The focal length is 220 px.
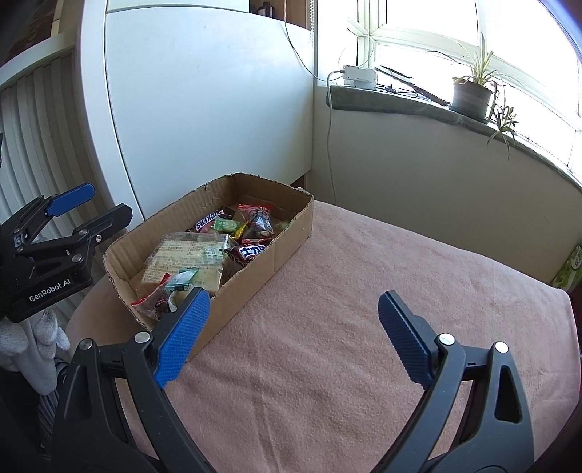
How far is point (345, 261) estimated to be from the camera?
0.290 meters

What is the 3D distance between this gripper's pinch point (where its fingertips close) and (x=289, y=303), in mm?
121

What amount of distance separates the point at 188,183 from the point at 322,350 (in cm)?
35.8

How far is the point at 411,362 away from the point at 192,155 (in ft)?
1.387

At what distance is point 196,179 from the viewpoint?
1.306 feet

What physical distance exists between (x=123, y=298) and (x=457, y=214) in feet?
2.699

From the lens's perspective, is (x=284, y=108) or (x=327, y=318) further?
(x=284, y=108)

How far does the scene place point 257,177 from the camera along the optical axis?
0.347 metres

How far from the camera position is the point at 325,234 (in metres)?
0.333

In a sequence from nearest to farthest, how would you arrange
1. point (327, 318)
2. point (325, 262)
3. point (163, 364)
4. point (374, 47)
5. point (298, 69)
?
point (163, 364) → point (327, 318) → point (325, 262) → point (298, 69) → point (374, 47)

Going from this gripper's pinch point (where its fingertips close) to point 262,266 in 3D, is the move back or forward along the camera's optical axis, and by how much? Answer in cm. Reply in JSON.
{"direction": "forward", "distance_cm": 10.1}

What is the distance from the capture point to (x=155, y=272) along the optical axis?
0.218 m

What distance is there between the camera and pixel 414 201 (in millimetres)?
647

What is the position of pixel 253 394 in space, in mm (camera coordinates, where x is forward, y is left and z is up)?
(158, 34, -146)

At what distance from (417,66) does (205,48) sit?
121.3 cm

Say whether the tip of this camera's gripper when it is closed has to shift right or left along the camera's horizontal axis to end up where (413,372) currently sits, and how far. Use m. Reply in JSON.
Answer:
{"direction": "right", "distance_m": 0.045}

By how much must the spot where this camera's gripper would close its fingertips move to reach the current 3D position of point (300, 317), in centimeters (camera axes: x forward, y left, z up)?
(9.8, -0.7, -5.7)

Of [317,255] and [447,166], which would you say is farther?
[447,166]

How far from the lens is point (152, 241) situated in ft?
0.894

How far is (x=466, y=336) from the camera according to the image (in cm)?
18.4

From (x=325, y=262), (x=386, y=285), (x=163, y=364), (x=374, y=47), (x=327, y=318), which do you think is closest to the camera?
(x=163, y=364)

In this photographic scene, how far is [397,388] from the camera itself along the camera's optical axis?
0.512 feet

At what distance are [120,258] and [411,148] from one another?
734 millimetres

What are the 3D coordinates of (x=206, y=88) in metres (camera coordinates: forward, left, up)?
(0.328, 0.157, 0.257)

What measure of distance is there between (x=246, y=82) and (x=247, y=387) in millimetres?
521

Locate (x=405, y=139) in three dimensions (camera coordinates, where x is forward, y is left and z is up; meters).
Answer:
(0.569, -0.337, 0.270)

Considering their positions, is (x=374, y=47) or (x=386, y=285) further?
(x=374, y=47)
